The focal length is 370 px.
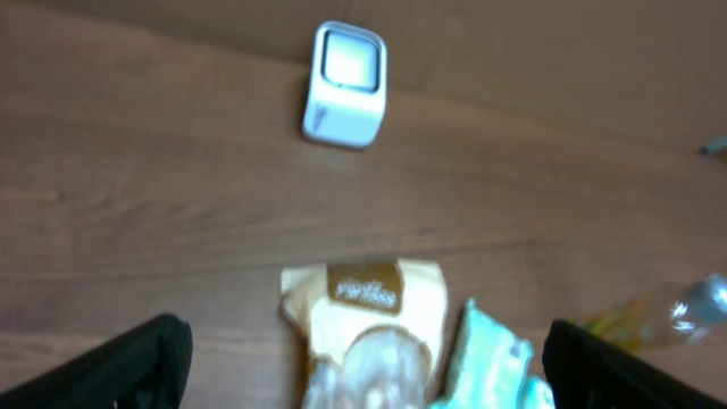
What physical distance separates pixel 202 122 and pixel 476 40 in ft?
1.264

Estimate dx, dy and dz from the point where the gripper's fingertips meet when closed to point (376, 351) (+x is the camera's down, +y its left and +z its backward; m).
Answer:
(0.086, -0.011, -0.206)

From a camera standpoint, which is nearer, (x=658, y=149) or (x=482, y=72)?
(x=482, y=72)

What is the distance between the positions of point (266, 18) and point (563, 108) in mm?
514

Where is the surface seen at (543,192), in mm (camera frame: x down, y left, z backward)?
(-19, -266, -547)

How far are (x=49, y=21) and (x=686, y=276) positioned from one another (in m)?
0.919

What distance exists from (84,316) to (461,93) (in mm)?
560

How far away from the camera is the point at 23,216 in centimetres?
30.4

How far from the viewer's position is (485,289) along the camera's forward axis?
16.40 inches

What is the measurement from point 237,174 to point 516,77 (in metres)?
0.454

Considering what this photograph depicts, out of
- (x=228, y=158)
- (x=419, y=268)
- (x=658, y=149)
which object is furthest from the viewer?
(x=658, y=149)

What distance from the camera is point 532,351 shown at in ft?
1.271

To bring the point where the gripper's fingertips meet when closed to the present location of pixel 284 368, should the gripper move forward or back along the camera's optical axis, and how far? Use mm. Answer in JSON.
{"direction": "forward", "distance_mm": 210}

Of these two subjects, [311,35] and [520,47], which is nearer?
[311,35]

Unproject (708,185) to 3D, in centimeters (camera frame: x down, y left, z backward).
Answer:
(-4.0, -69.0, -73.4)

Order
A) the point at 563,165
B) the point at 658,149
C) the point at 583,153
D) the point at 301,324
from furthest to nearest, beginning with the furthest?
the point at 658,149
the point at 583,153
the point at 563,165
the point at 301,324

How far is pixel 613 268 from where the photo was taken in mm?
506

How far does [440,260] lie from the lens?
41.8 centimetres

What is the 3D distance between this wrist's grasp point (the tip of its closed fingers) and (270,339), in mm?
247

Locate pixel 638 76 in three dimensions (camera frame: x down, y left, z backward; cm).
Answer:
(-21.3, -45.3, -60.3)

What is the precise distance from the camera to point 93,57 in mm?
417

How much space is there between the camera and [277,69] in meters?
0.505

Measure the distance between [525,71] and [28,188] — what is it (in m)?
0.633

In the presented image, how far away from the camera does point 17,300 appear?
0.272 metres

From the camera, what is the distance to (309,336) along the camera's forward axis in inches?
10.84

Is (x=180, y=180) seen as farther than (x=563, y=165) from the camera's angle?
No

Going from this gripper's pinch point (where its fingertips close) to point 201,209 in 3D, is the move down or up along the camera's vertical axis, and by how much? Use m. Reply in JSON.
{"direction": "up", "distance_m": 0.030}
